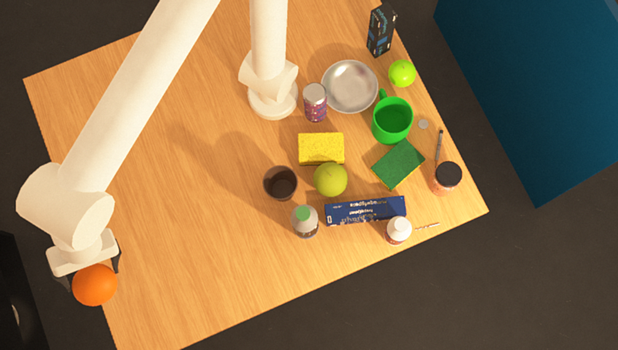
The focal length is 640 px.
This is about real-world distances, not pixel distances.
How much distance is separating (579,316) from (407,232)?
3.428 feet

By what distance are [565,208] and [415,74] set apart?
954mm

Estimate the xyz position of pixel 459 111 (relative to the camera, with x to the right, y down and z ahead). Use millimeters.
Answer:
(530, -222, 2260)

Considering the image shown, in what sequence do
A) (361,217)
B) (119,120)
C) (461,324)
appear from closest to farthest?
(119,120) < (361,217) < (461,324)

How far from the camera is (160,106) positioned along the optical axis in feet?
5.133

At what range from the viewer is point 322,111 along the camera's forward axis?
4.841 feet

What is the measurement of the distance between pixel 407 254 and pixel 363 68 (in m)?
0.819

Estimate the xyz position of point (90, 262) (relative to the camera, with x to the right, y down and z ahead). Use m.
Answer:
(-0.351, 0.140, 1.029)

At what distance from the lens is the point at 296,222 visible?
1.343 m

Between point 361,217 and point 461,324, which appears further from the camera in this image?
point 461,324

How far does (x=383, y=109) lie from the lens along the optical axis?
1.530 meters

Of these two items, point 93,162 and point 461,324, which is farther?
point 461,324

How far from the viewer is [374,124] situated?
146.2cm

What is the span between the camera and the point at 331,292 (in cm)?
212.4

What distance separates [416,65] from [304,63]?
836 millimetres

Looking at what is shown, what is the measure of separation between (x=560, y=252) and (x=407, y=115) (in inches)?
37.81

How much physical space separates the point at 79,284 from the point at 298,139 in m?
0.609

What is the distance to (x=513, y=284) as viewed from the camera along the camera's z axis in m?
2.113

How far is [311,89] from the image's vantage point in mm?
1420

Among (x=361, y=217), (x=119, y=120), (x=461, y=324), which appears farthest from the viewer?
(x=461, y=324)

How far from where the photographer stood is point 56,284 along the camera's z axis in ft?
7.078

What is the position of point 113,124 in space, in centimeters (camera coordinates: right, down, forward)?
(-27.4, -7.1, 89.9)

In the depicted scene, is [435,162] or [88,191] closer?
[88,191]
